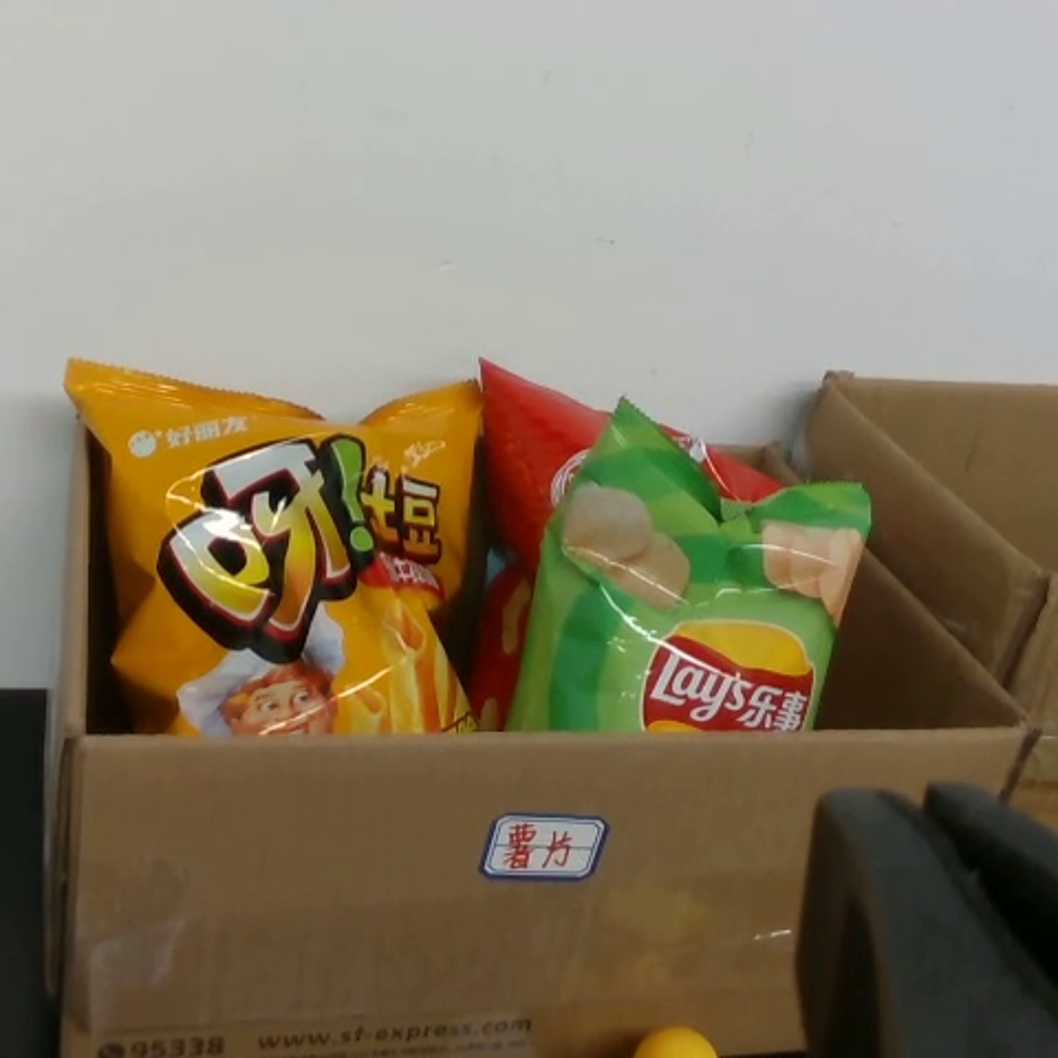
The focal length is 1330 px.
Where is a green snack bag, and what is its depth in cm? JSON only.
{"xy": [686, 607], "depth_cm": 46.4}
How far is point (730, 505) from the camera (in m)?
0.474
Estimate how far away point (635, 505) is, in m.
0.455
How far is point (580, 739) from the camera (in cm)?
40.7
